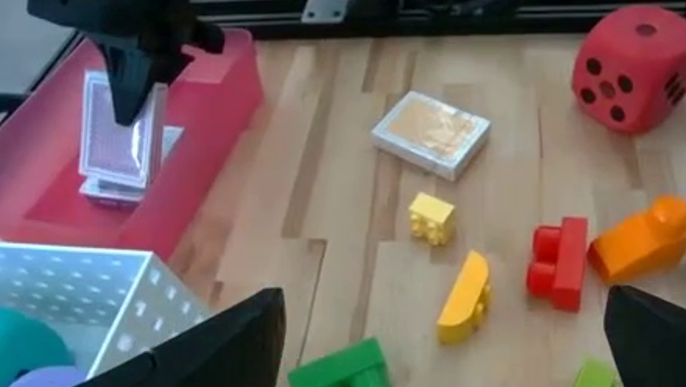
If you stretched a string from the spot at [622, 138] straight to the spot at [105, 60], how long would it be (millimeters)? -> Just about 449mm.
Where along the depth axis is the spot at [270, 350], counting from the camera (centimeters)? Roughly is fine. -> Approximately 10cm.
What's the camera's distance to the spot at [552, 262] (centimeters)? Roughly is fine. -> 36cm or so.
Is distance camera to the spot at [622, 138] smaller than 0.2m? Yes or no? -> no
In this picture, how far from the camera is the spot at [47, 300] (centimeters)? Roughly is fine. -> 39cm.
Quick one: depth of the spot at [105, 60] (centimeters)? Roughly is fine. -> 43cm, roughly.
